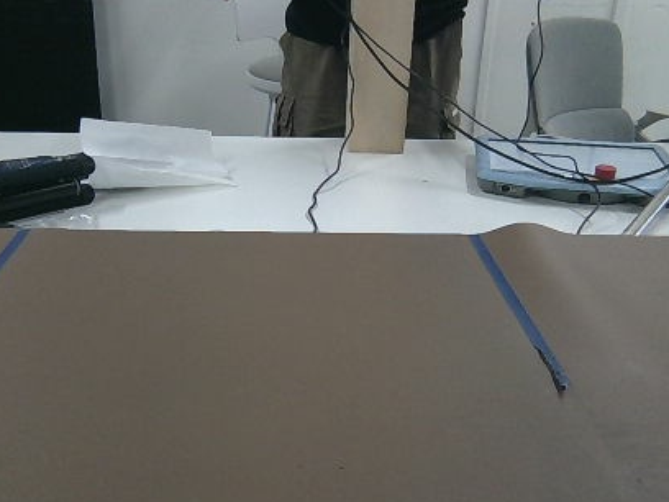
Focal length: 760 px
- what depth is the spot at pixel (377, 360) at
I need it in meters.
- About 0.50 m.
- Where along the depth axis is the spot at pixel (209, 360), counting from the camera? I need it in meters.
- About 0.49 m.
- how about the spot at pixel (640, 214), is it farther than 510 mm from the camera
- Yep.
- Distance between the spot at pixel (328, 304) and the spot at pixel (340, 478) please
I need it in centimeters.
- About 19 cm.
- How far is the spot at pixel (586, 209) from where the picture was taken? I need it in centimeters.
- About 107 cm.
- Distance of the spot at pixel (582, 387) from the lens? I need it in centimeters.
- About 48 cm.
